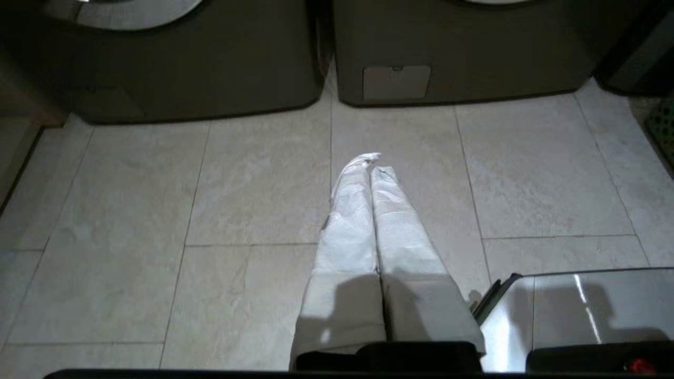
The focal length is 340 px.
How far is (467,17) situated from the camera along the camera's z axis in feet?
2.328

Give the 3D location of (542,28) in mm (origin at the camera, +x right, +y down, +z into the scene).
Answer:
(453, -373, 746)

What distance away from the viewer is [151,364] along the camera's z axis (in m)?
0.691

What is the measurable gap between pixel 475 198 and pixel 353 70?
1.420 feet

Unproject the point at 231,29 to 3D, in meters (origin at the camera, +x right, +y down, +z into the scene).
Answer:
(-0.226, -0.356, 0.722)

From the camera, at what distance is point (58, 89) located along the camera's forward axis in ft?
2.745

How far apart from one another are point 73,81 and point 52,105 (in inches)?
7.32

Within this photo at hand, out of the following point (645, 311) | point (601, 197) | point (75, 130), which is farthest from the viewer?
point (75, 130)

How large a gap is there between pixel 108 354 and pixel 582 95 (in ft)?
4.392

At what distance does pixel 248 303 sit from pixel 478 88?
78.3cm

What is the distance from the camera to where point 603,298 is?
0.466 metres

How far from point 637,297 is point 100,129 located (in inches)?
49.21

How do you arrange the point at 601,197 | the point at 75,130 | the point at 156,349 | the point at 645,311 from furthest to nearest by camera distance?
the point at 75,130
the point at 601,197
the point at 156,349
the point at 645,311

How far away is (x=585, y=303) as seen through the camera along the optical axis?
0.465 metres

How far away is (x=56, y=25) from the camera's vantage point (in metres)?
0.676

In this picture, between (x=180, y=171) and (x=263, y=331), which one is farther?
(x=180, y=171)

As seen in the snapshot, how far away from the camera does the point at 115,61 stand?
2.508 ft

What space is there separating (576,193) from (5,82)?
1403 mm

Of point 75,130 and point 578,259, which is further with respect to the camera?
point 75,130

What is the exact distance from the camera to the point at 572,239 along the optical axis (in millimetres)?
769

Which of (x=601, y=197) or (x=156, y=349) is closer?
(x=156, y=349)

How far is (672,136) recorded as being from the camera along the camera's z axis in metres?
0.809

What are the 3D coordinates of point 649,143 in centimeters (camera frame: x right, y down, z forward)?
(80.5, -13.6, 86.9)
